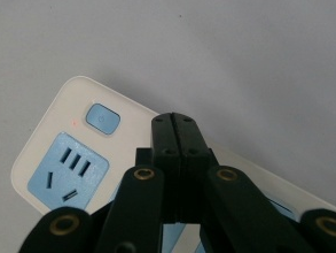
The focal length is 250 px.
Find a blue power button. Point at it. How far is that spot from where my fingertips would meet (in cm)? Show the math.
Where the fingertips would meet: at (164, 129), depth ≈ 11.2 cm
Blue power button: at (101, 117), depth ≈ 12.6 cm
Ahead = object depth - fingertip depth = 12.6 - 11.2 = 1.4 cm
Right of the fingertips ≈ -3.1 cm
Down from the fingertips ≈ -0.5 cm
Total distance = sqrt(ahead^2 + right^2 + down^2) = sqrt(1.4^2 + (-3.1)^2 + (-0.5)^2) = 3.4 cm
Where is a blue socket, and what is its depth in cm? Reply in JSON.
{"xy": [66, 171], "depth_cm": 12.2}
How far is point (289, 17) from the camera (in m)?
0.144
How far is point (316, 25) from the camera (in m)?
0.139
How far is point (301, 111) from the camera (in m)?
0.129
